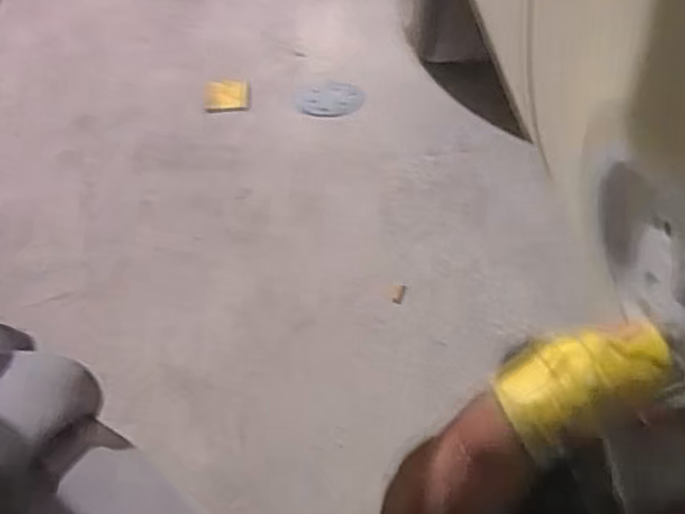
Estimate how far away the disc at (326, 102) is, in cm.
129.0
